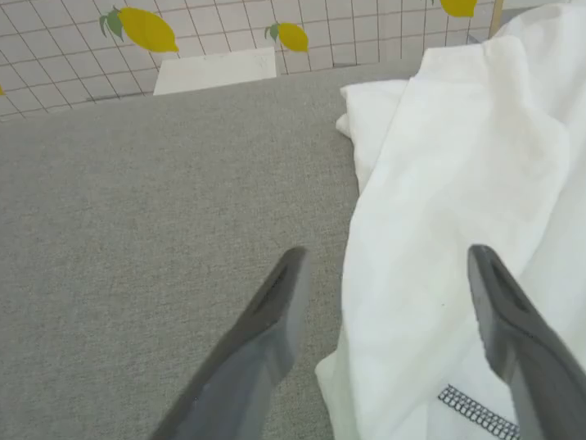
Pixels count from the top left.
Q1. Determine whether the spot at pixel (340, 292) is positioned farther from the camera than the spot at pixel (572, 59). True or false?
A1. false

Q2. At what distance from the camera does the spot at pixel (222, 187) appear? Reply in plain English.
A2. 10.8 inches, roughly.

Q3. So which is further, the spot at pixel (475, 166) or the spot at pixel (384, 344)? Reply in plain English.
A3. The spot at pixel (475, 166), I'd say.

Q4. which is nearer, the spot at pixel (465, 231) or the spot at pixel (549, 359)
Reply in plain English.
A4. The spot at pixel (549, 359) sits closer.

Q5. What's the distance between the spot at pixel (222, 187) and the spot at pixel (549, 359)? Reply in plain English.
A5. The distance is about 9.1 inches.

